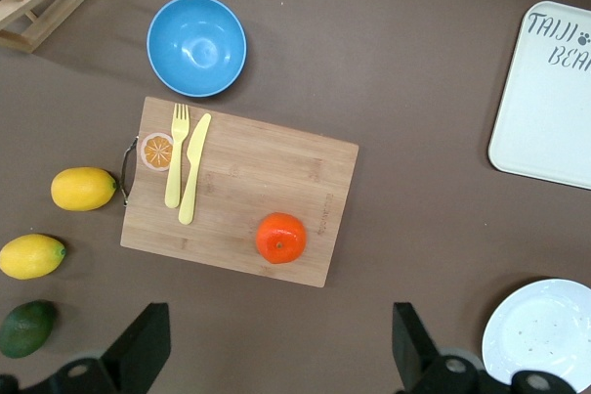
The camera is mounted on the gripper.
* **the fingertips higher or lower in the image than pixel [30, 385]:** higher
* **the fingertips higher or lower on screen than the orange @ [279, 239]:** lower
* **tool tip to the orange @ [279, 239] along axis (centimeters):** 37.0
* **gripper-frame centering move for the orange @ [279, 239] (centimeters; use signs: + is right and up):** (-2.8, -7.2)
